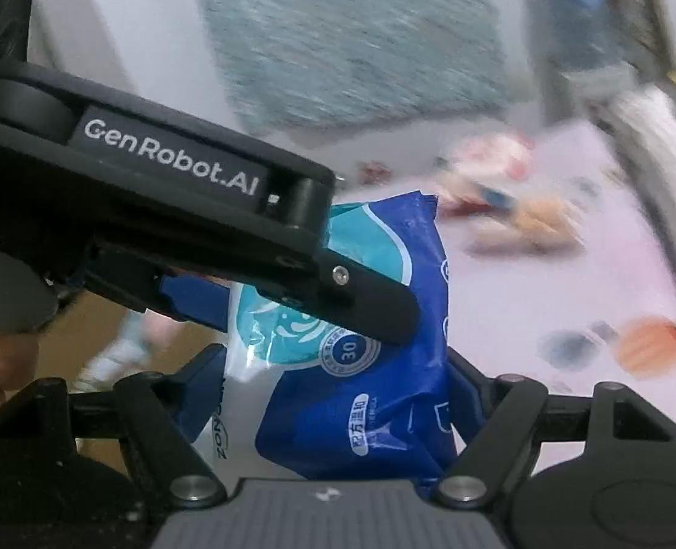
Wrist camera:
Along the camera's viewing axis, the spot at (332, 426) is 10.4 cm out.
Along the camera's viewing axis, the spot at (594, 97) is 132.5 cm out.
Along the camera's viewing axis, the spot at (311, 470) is 10.5 cm out.
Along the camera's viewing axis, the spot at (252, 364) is 11.7 cm out.
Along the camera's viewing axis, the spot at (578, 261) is 43.3 cm out.
